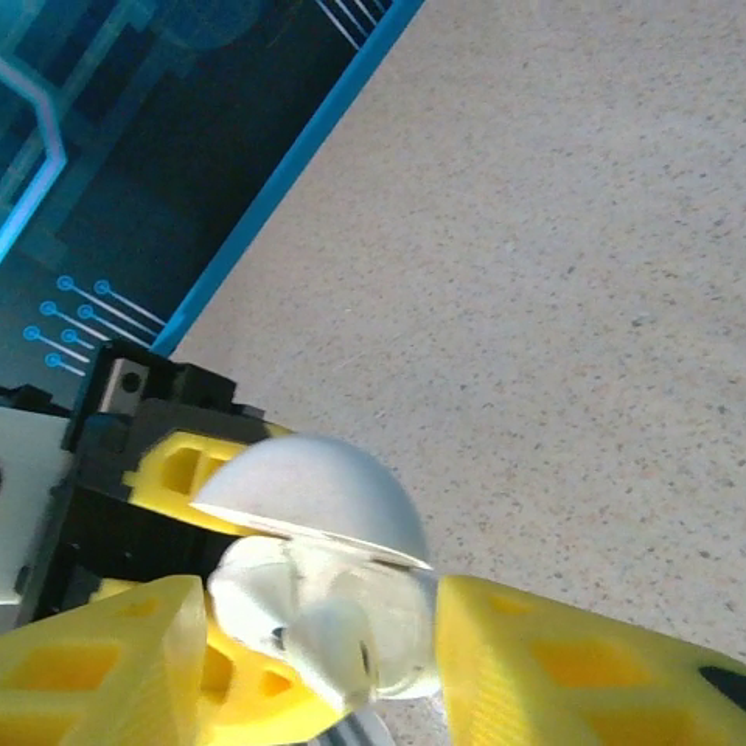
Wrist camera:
Query: Determine the axial distance between the fingertips and the case lid @ (308,485). In mm, please.
Result: About 13 mm.
Query: How far up or down in the gripper frame must the TCP shift to be aligned with the case lid @ (308,485) (mm)?
Result: 13 mm up.
